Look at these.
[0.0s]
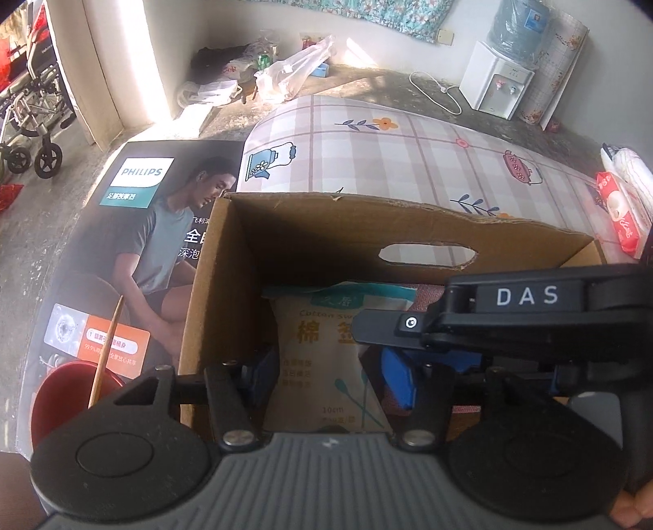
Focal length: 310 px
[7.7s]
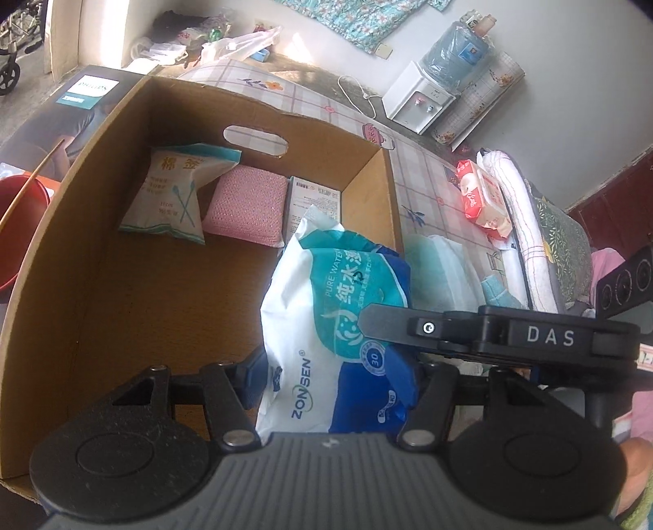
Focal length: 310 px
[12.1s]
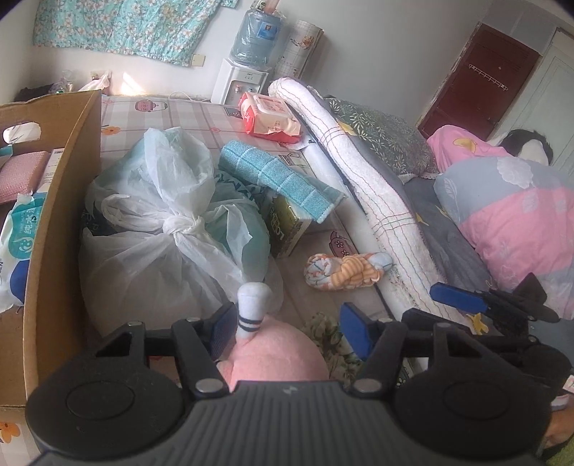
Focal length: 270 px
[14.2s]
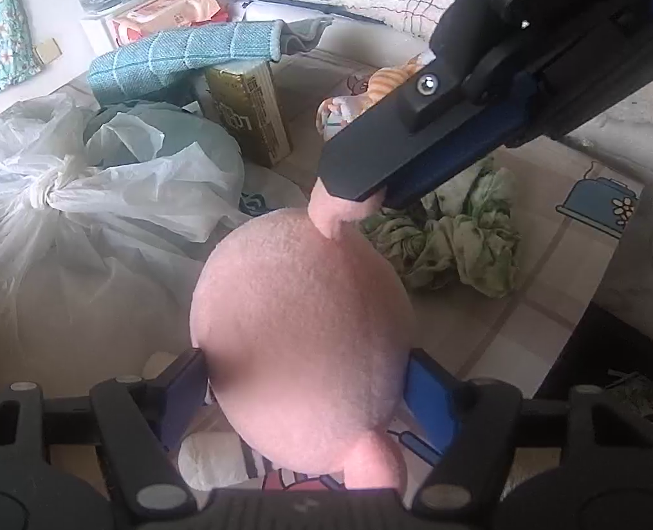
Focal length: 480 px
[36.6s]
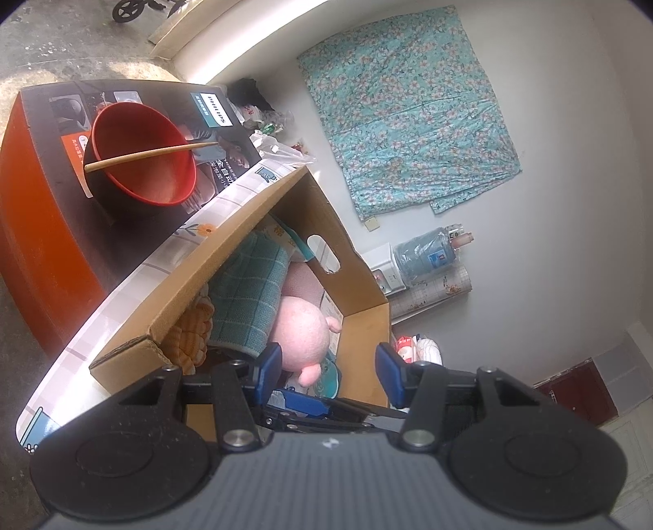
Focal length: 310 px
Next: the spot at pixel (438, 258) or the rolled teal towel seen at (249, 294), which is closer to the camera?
Looks like the rolled teal towel seen at (249, 294).
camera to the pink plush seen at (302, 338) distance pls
Looks like 0.328 m.
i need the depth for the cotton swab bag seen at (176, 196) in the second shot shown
Maybe 0.265 m.
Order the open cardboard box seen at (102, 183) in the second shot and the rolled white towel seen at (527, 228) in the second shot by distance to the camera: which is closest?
The open cardboard box.
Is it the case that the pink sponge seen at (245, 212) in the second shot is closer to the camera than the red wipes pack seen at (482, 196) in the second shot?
yes
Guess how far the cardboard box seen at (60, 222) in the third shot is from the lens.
Its depth is about 0.153 m.
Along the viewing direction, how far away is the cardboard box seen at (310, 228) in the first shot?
That's 0.197 m.
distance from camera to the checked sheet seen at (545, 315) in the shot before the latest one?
About 0.206 m.
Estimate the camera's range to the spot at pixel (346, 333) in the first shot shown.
I'd estimate 0.201 m.
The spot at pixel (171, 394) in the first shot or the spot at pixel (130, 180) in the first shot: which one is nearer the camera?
The nearer one is the spot at pixel (171, 394) in the first shot.
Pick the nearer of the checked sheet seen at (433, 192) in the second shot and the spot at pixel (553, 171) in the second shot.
Closer: the checked sheet seen at (433, 192) in the second shot
